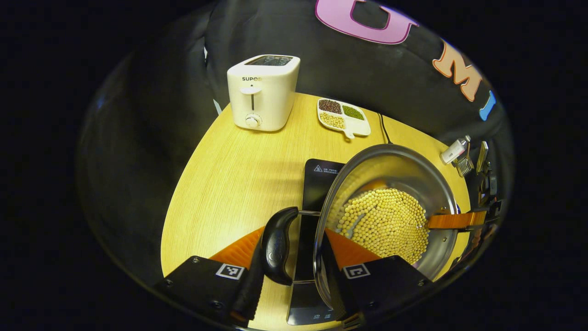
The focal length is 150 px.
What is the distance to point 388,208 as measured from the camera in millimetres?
195

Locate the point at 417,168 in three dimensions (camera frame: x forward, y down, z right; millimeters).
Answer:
(179, 1, 203)

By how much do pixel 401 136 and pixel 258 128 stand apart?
46.1 centimetres

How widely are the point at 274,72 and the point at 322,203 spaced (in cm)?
24.8

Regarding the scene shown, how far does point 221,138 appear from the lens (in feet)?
0.93

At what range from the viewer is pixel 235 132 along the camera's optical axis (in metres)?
0.30

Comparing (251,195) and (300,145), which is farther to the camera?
(300,145)

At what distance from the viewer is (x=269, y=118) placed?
28.1 cm

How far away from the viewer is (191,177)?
0.22 metres

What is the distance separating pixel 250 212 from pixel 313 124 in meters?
0.27

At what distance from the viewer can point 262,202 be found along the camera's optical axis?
22.1 centimetres

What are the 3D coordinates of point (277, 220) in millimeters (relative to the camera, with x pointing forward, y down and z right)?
(115, 50, -15)

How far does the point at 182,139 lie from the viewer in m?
0.46

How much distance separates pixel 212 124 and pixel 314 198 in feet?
0.99

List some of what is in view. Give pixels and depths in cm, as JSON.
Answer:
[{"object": "white boxy toaster", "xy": [262, 92], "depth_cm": 22.5}, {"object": "pale wooden table", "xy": [230, 184], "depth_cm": 23.0}, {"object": "flat black induction cooktop", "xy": [321, 179], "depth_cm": 21.6}, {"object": "round shiny steel pot", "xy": [390, 184], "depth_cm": 21.0}]

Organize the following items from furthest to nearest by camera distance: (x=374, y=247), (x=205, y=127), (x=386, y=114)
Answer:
(x=205, y=127)
(x=386, y=114)
(x=374, y=247)

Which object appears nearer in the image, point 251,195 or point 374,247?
point 374,247

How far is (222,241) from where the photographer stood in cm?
17.3
